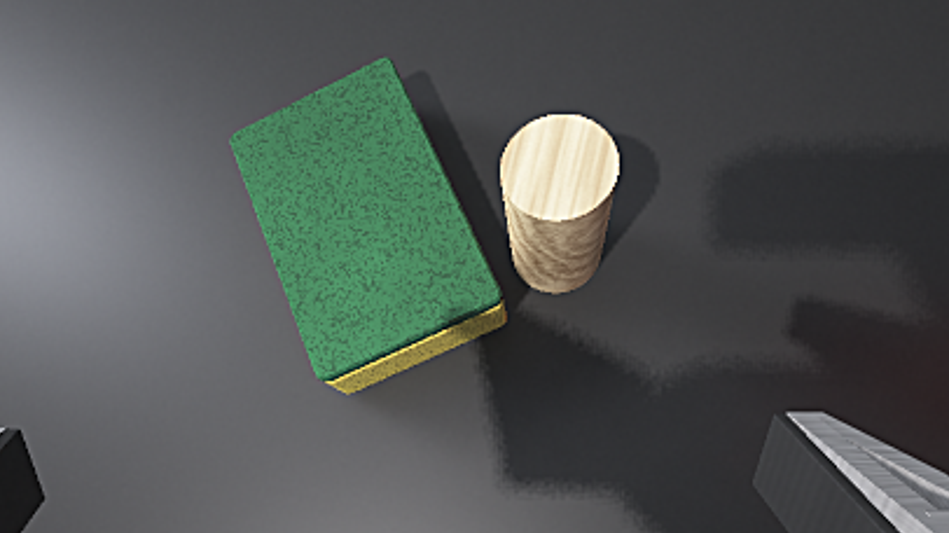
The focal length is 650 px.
Give the two-axis move, ignoring depth, that centers the gripper on the cylinder at pixel [559, 199].
1. 5 centimetres to the left, 0 centimetres up
2. 5 centimetres to the right, 0 centimetres up
2
Right or left: which way to slide the gripper toward the sponge?
1. right
2. left
2
Tell me the along-axis distance from the gripper's tips to the sponge.
1. 26 centimetres
2. 6 centimetres
3. 10 centimetres
4. 16 centimetres
4
